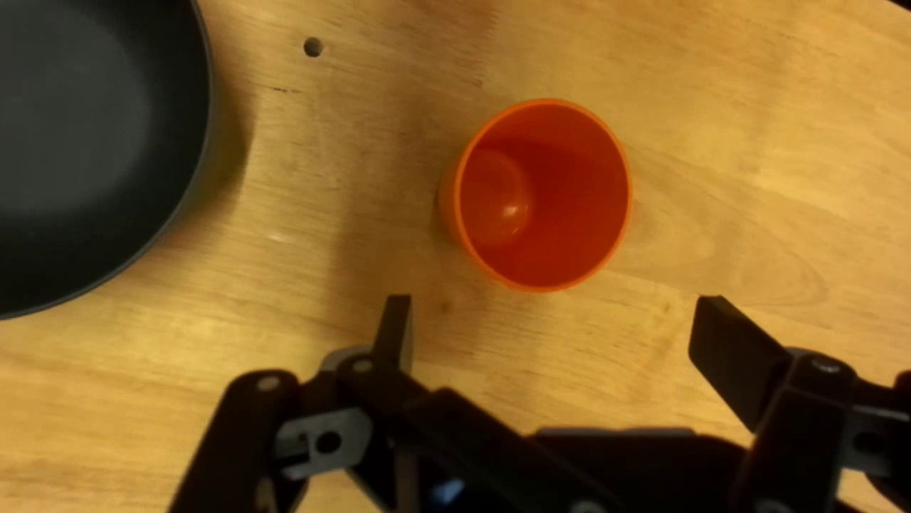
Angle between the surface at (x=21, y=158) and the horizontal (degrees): 0 deg
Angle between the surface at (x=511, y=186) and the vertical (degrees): 89 deg
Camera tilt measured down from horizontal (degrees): 76 deg
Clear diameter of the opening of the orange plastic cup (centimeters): 7.1 cm
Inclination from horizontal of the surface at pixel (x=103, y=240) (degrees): 63 deg
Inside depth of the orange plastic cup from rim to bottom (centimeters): 8.9 cm
